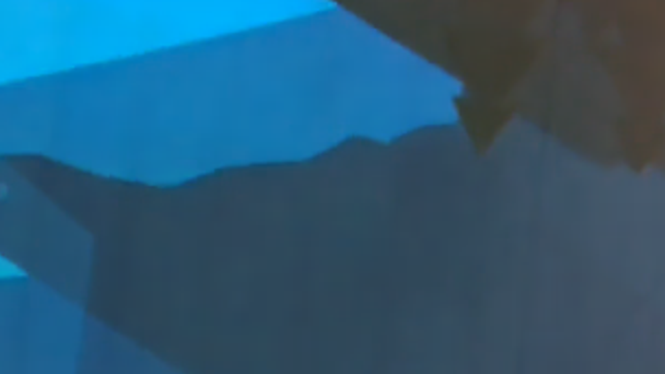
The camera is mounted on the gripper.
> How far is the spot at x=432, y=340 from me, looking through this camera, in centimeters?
44.3 centimeters.
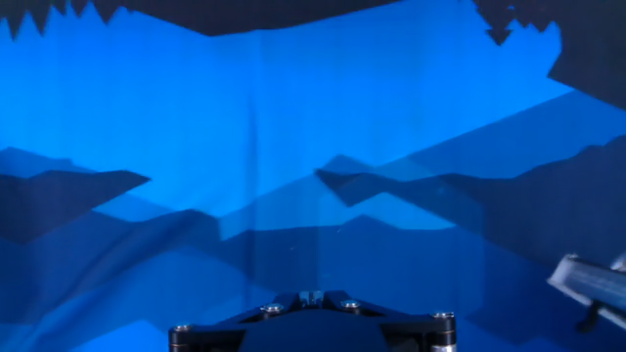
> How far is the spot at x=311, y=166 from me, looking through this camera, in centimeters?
45.7 centimeters.
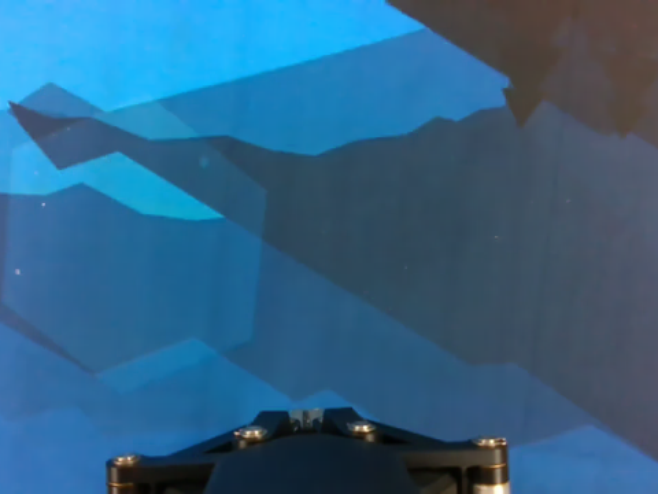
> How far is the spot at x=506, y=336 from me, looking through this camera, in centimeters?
43.2 centimeters.
